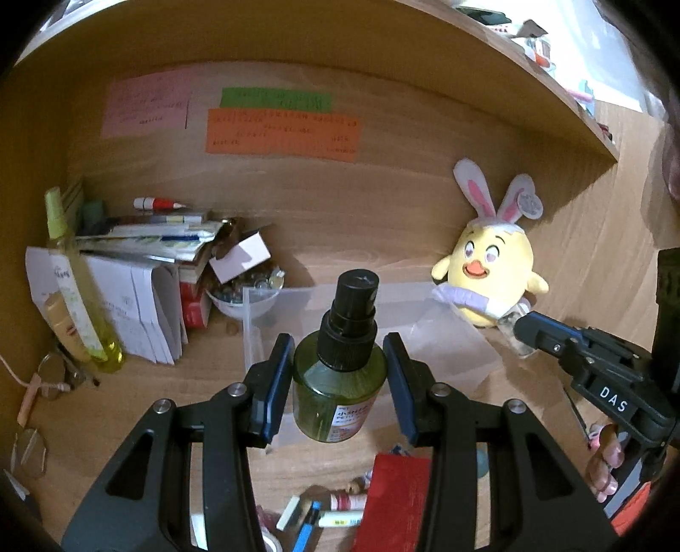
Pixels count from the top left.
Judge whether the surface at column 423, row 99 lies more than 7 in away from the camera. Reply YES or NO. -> YES.
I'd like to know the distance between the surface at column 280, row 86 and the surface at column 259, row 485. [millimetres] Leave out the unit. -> 437
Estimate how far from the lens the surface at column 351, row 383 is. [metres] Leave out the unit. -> 0.091
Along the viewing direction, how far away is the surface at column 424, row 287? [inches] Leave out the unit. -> 14.3
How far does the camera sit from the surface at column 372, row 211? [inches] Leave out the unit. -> 15.5
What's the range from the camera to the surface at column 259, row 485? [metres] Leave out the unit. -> 0.164
